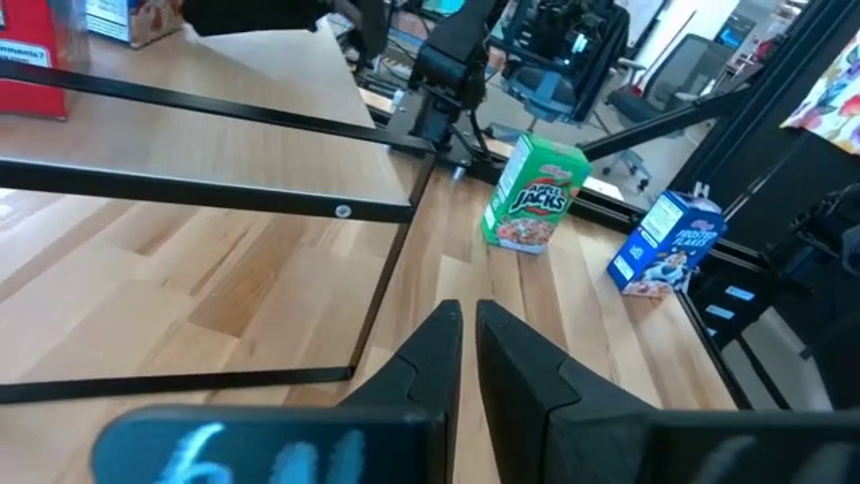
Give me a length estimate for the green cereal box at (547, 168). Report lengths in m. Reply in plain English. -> It comes to about 0.128 metres.
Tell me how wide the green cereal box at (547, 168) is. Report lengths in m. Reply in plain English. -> It's about 0.081 metres across.
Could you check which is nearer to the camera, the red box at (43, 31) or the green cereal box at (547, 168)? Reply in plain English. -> Closer: the red box
